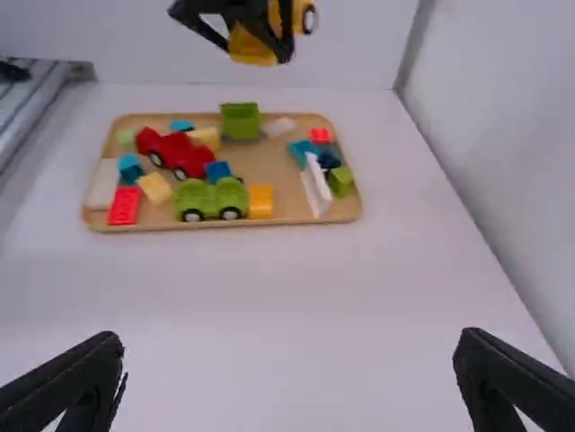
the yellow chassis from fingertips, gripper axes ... Left by 3 centimetres, up by 8 centimetres, forward by 29 centimetres
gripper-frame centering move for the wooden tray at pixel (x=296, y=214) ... Right by 1 centimetre, down by 14 centimetres
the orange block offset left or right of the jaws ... Left by 4 centimetres
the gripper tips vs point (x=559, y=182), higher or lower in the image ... Lower
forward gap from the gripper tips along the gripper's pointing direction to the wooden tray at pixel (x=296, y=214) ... 38 centimetres
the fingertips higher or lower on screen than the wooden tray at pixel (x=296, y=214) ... Lower
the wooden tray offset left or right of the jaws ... Right by 1 centimetre
